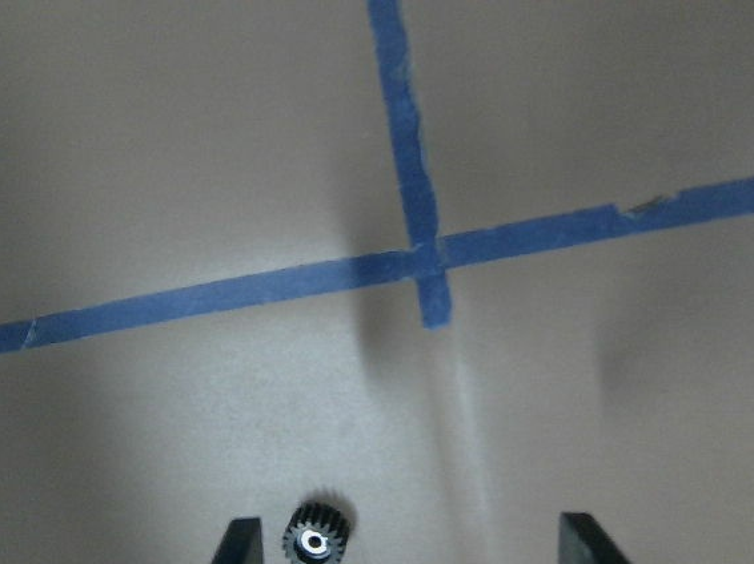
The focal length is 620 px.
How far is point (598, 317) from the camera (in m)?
0.185
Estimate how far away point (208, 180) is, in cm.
19.0
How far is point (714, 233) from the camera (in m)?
0.174
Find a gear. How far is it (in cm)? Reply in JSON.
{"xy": [316, 531], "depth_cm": 21.1}
